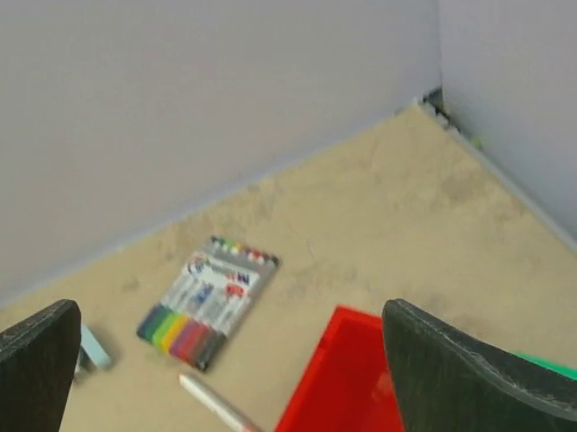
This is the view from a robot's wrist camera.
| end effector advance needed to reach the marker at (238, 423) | 8 cm. |
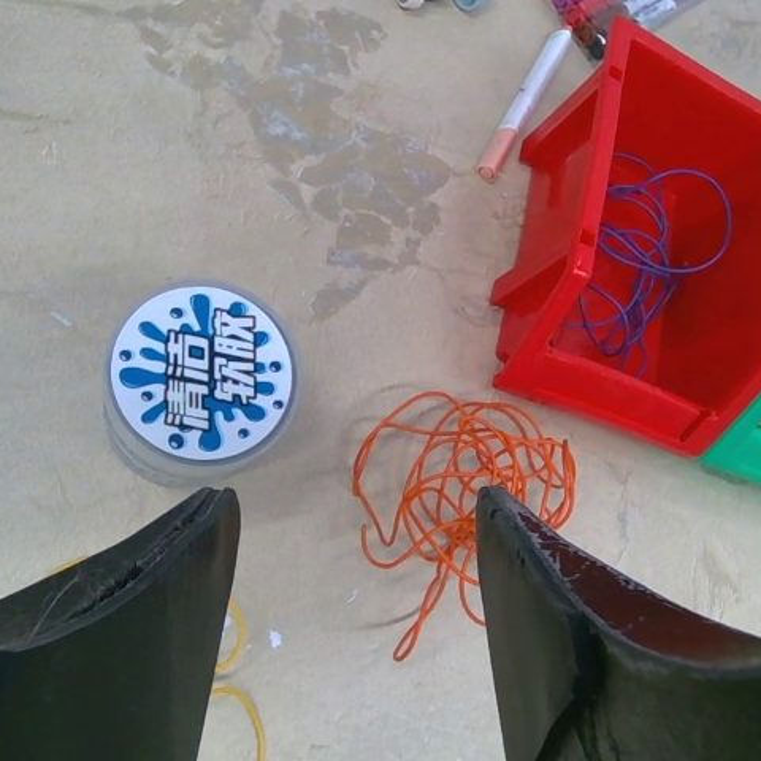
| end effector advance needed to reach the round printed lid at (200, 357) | 8 cm. |
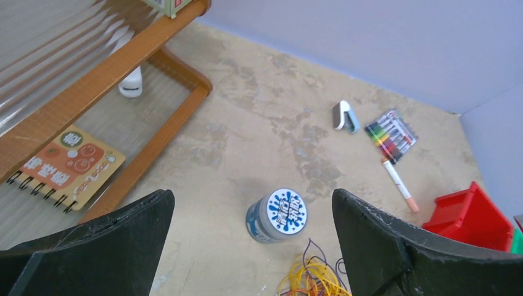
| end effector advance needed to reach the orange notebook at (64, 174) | 10 cm. |
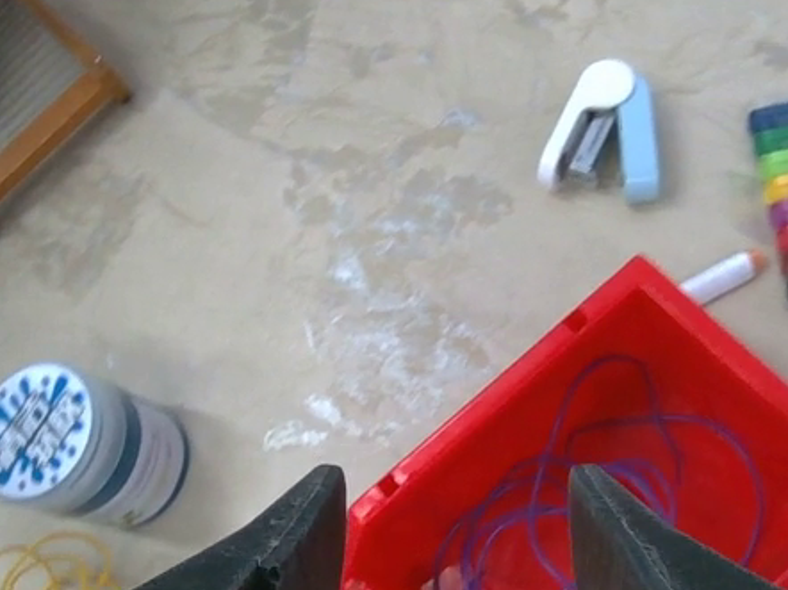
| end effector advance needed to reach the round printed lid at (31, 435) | 11 cm. |
